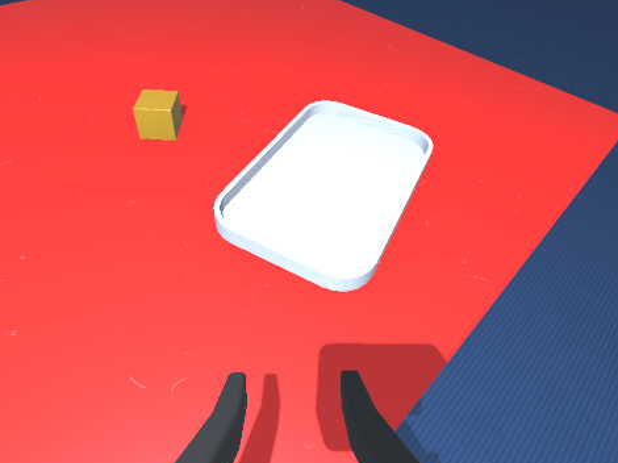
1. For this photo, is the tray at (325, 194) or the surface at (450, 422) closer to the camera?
The tray at (325, 194).
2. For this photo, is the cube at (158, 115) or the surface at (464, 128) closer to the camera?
The cube at (158, 115).
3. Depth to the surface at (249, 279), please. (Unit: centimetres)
29.3 cm.
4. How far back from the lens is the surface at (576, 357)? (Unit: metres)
1.091 m.
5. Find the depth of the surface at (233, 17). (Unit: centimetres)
58.4 cm.
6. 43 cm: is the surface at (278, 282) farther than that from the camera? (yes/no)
No.
